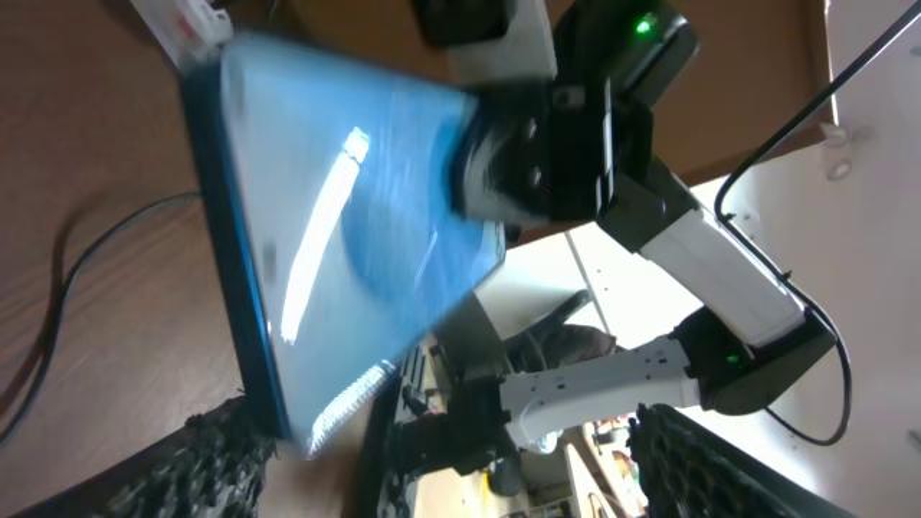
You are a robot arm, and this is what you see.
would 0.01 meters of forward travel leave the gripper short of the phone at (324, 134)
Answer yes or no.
Yes.

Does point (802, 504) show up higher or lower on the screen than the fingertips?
Lower.

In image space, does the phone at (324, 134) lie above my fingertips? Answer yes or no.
Yes.

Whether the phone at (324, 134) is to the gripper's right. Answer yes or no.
No.

